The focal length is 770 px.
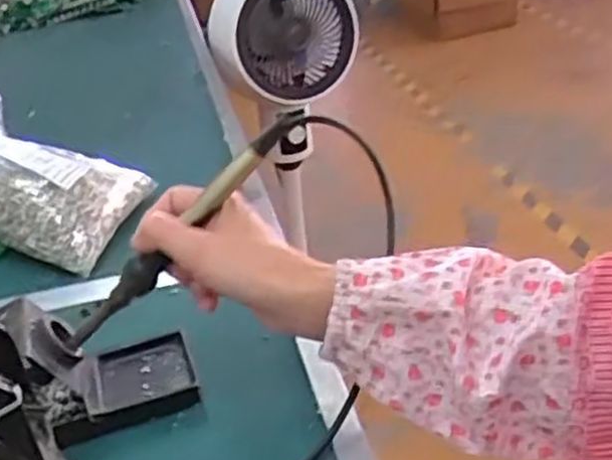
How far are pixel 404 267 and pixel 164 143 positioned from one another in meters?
0.832

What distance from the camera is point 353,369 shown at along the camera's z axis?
0.433 metres

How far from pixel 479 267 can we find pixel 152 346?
0.241 meters

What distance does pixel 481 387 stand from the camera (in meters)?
0.404

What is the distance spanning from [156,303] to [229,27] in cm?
78.3

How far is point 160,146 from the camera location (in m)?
1.214

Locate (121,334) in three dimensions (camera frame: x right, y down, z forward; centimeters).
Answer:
(-13.3, 7.5, 56.1)

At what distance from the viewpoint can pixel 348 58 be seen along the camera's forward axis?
135.0cm

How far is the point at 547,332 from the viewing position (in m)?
0.393

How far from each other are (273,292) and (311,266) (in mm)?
25

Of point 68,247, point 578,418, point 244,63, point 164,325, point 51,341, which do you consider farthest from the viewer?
point 244,63

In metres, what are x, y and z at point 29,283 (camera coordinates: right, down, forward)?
(-0.233, 0.045, 0.656)

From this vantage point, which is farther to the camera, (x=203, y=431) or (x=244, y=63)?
(x=244, y=63)

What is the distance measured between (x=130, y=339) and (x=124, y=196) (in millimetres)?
189

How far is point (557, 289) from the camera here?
39.6 cm

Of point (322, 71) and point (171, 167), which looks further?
point (322, 71)

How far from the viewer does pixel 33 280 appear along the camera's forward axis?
2.165 feet

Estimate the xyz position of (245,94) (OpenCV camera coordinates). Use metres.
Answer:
(-0.101, -0.228, 1.300)

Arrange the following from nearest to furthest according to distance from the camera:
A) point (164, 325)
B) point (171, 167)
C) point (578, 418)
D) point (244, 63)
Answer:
1. point (578, 418)
2. point (164, 325)
3. point (171, 167)
4. point (244, 63)

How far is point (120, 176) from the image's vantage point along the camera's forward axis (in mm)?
723

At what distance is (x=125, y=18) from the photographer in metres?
1.439

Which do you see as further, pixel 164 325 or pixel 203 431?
pixel 164 325

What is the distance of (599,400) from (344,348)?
136mm
